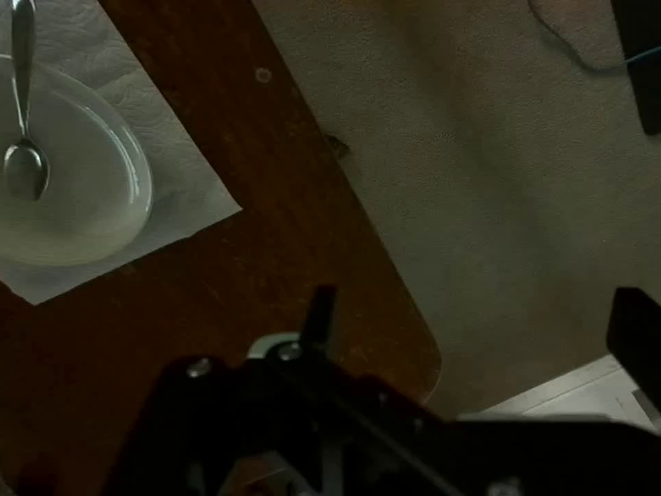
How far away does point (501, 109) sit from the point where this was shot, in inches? roughly 52.9 in
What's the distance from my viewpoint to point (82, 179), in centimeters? roughly 52.8 cm
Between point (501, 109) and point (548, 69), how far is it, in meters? roughly 0.153 m
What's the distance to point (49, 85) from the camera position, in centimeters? roughly 46.8 cm
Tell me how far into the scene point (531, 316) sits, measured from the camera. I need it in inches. roughly 71.4 in
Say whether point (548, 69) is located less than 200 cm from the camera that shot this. yes
